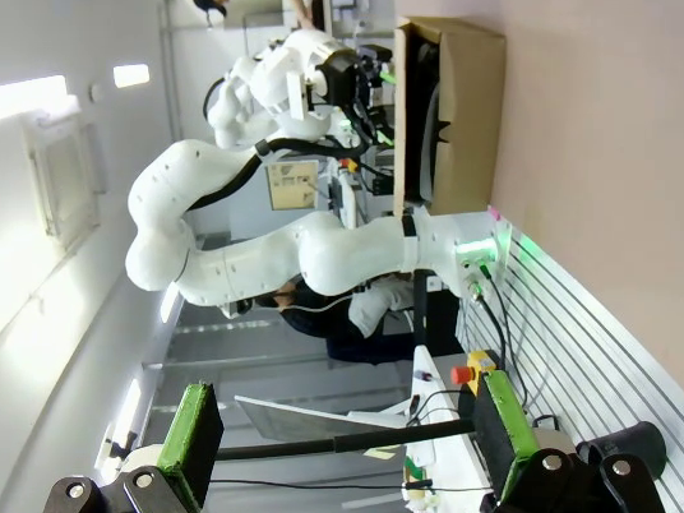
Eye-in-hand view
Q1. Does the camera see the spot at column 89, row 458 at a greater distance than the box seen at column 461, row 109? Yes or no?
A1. Yes.

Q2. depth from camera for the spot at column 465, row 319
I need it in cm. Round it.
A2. 111 cm.

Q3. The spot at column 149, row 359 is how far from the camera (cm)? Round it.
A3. 372 cm.

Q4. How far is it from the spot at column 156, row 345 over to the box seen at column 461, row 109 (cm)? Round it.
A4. 390 cm.

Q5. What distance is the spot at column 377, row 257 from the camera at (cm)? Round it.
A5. 87 cm.

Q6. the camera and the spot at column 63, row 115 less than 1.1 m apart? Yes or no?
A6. No.

